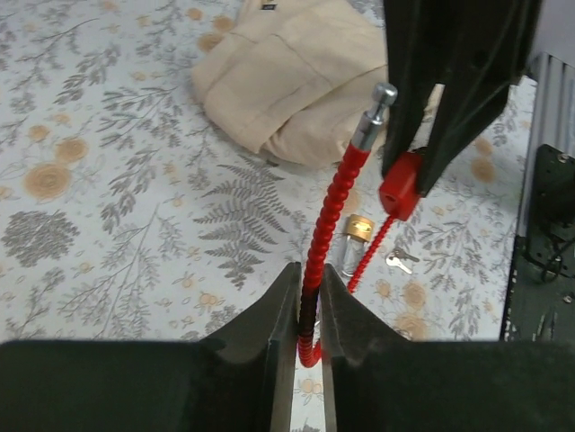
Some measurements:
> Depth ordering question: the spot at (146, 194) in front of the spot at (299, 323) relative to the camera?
No.
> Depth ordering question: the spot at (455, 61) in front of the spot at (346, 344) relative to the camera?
No.
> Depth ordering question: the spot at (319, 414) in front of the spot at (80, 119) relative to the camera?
Yes.
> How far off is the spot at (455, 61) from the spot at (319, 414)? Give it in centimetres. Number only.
32.8
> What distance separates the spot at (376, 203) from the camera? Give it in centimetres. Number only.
47.1
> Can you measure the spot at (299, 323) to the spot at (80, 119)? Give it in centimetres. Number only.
41.5
